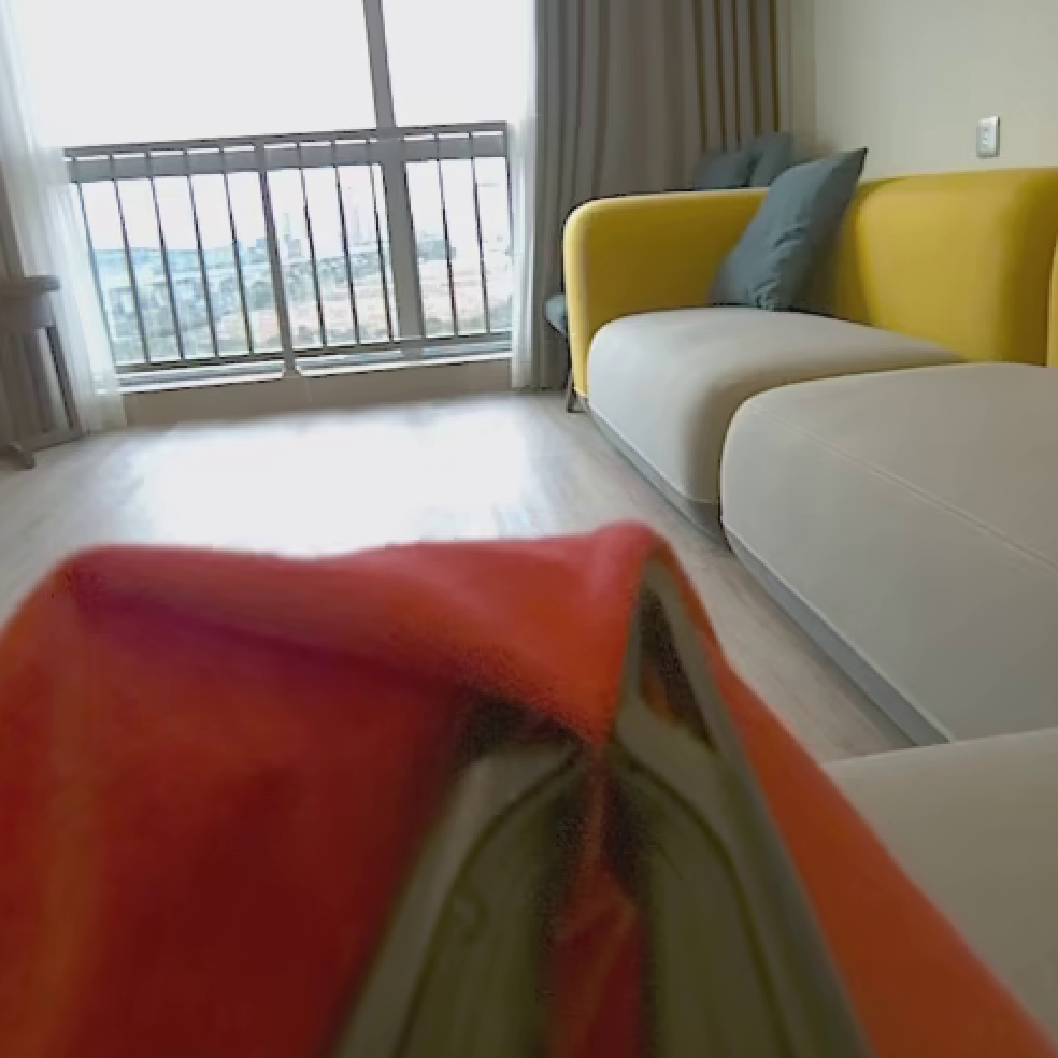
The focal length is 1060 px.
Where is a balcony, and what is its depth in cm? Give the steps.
Location: (289, 235)
Opposite edges: (284, 137), (300, 373)
Apparent span = √((300 − 284)² + (373 − 137)²) = 237 px
Real span ≈ 87.4 cm
Distance = focal length × real span ÷ apparent span = 1060 × 87.4 ÷ 237 = 390.9 cm
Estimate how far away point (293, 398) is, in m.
3.855
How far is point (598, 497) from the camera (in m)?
2.432
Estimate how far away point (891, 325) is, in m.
2.325
